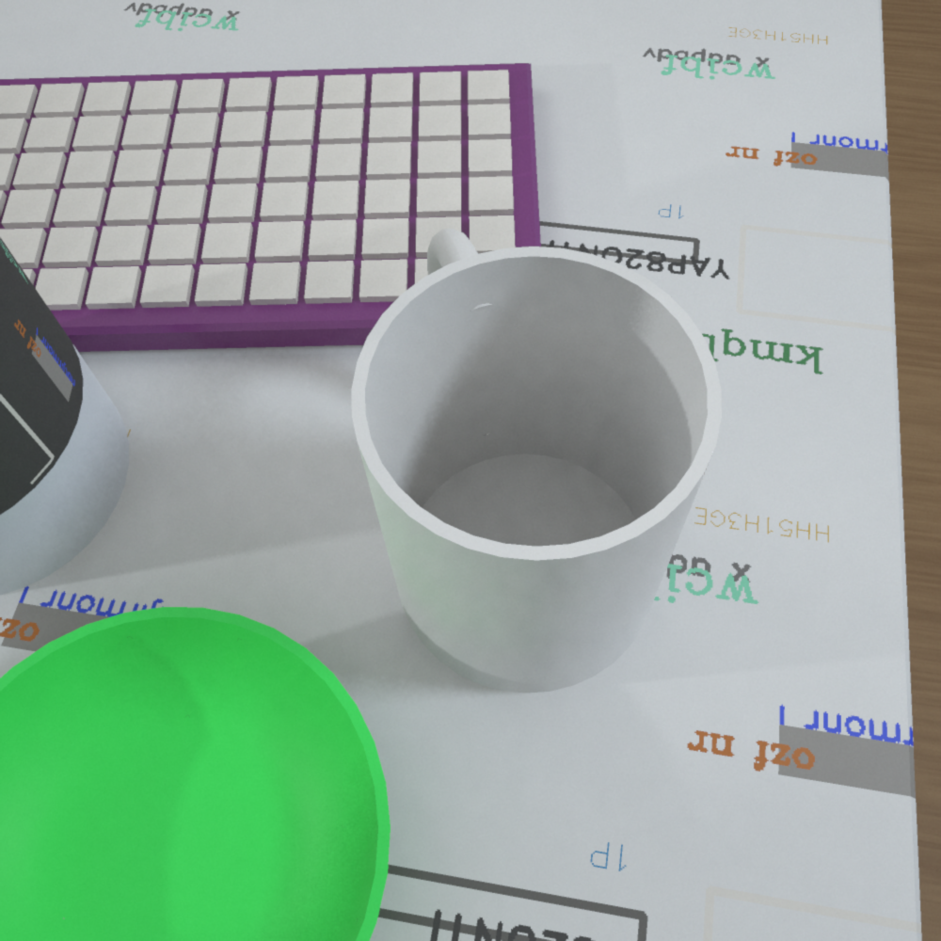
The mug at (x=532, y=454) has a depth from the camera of 12 inches.
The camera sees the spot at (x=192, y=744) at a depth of 11 inches.
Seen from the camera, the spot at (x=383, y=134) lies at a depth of 14 inches.
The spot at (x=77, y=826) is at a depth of 10 inches.
